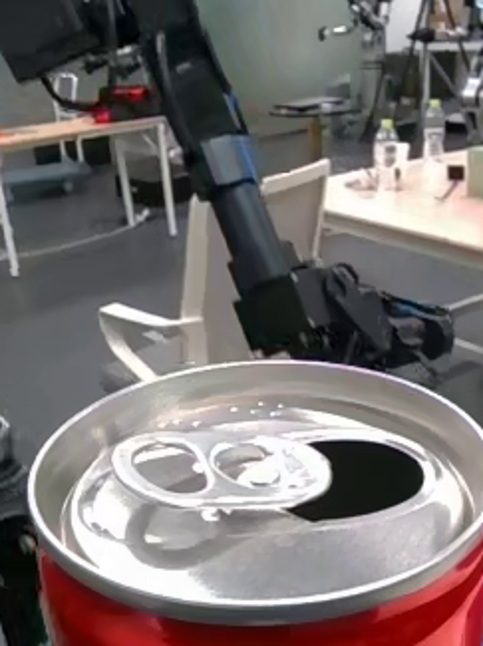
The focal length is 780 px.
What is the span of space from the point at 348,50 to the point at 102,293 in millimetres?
4590

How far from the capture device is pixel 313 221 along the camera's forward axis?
186.3 centimetres

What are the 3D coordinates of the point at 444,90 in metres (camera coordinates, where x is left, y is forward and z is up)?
(-1.827, 7.152, 2.077)

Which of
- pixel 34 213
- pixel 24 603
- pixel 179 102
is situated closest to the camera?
pixel 179 102

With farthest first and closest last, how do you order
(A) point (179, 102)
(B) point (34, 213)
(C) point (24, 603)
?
(B) point (34, 213), (C) point (24, 603), (A) point (179, 102)

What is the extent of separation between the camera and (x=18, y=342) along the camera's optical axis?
3551 mm

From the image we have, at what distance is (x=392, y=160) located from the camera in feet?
7.412

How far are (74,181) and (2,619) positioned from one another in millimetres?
6548

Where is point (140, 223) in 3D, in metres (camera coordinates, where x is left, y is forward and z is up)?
(0.674, 5.380, 0.654)

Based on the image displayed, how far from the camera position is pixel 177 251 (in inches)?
183.34

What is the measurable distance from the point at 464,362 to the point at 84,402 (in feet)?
4.700

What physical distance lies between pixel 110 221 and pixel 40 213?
0.779 meters

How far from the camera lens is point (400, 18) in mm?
7709

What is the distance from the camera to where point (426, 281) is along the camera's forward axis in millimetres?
3802

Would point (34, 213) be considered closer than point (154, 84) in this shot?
No

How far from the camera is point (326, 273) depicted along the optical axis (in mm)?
471

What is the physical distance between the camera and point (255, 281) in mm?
445

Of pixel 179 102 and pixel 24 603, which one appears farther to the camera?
pixel 24 603

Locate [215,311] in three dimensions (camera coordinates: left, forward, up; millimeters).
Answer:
(54, 1701, 23)

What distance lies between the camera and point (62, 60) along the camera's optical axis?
0.438m

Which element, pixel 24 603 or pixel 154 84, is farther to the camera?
pixel 24 603

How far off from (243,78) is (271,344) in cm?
711.5

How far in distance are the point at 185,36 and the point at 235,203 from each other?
0.094m
